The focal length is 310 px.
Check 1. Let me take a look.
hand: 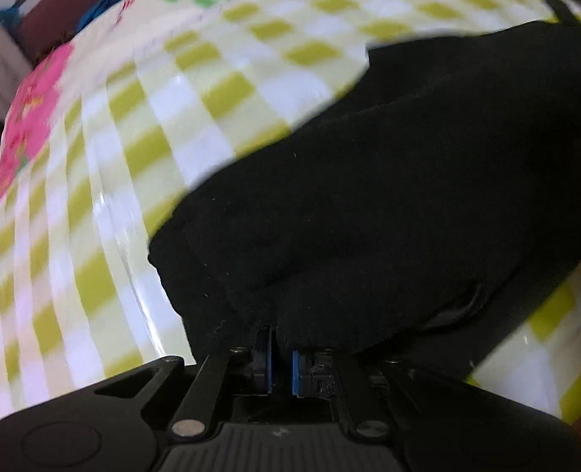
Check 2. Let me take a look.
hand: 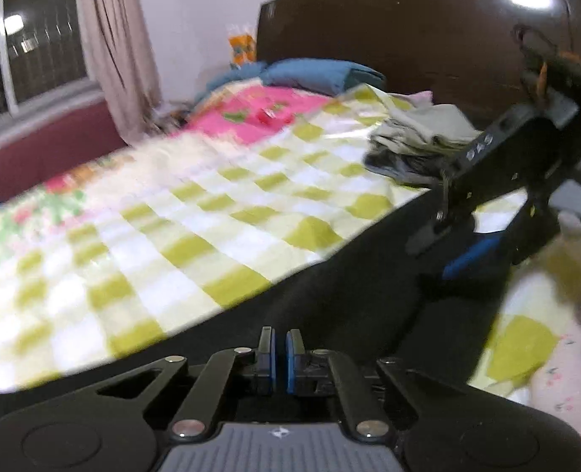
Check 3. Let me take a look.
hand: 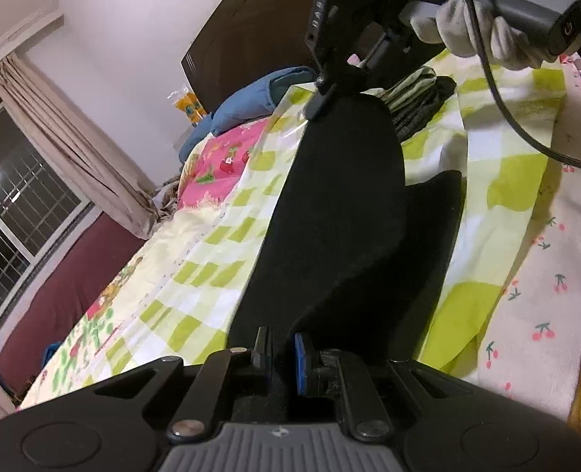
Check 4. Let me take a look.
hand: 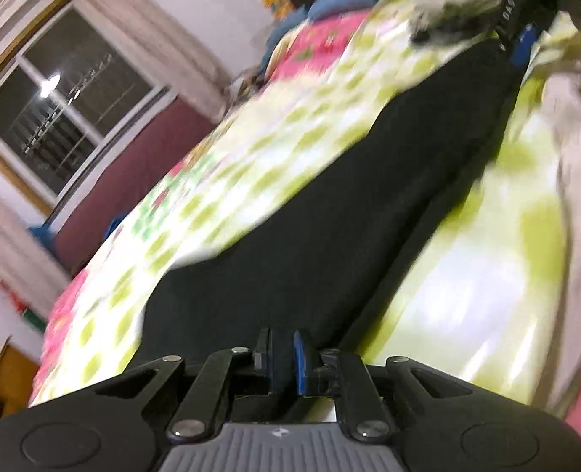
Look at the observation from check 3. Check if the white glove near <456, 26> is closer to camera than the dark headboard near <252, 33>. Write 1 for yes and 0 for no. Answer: 1
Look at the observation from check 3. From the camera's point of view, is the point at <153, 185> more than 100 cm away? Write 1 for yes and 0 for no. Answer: 1
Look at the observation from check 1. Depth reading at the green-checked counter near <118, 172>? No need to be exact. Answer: Approx. 31 cm.
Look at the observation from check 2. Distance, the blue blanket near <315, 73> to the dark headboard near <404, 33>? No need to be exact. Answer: Approx. 34 cm.
